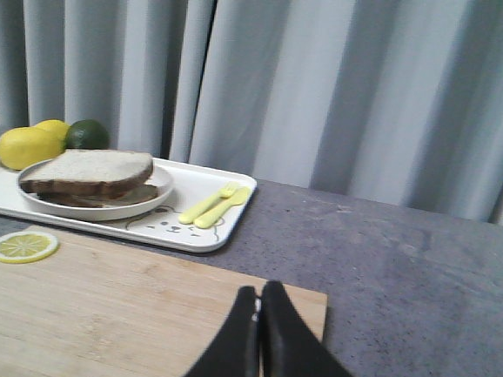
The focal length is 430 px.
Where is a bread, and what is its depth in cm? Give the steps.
Pixel: (80, 171)
Edge pixels: (30, 172), (151, 172)
Apparent size = 151 - 30 = 121 px
Physical size ≈ 14.9 cm
Depth = focal length · physical size / apparent size = 430 · 14.9 / 121 = 53.0 cm
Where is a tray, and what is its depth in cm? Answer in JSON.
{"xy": [157, 226], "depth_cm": 52.9}
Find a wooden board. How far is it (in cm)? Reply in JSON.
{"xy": [94, 326], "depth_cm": 33.5}
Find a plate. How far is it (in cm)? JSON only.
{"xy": [161, 178], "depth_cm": 64.8}
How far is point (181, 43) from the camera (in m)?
0.746
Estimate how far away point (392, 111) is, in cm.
70.0
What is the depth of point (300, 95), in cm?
71.7
